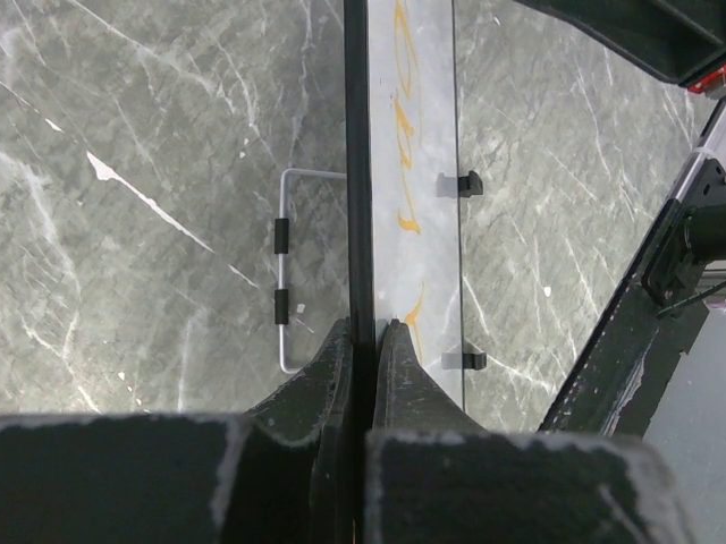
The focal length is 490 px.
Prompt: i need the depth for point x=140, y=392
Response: ~33.6cm

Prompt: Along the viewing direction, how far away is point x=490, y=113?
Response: ~45.1cm

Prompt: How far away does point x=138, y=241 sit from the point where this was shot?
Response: ~33.9cm

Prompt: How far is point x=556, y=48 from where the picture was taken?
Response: ~48.5cm

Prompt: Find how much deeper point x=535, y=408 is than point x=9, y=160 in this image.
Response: ~14.2cm

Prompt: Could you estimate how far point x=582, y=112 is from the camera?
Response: ~49.4cm

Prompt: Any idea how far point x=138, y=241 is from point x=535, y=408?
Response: ~36.9cm

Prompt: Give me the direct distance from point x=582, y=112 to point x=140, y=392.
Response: ~47.8cm

